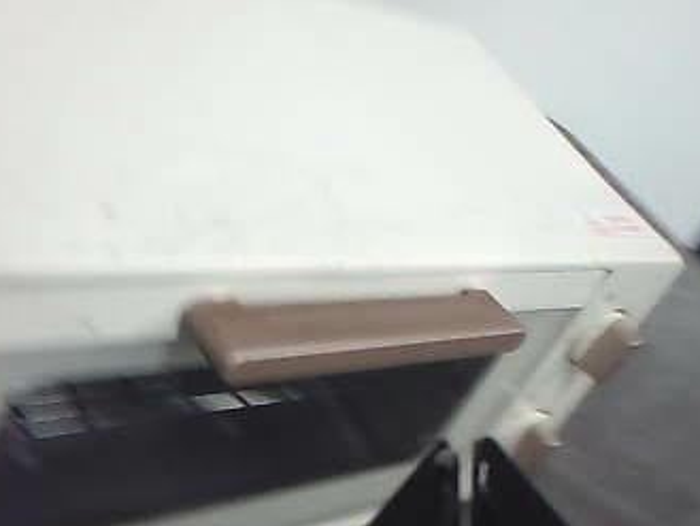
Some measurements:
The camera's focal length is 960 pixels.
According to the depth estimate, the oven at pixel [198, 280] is 29.1 cm from the camera.
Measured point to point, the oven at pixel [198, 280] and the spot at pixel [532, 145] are 25.0 cm apart.
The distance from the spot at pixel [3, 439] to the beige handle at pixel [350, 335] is 10.6 cm.
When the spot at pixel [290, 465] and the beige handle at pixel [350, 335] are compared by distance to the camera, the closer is the beige handle at pixel [350, 335].
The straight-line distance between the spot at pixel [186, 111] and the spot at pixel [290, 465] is 16.0 cm.
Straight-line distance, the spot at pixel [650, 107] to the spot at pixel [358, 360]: 106.2 cm.
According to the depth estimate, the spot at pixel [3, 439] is 30.3 cm from the camera.
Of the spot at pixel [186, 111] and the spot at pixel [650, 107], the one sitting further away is the spot at pixel [650, 107].
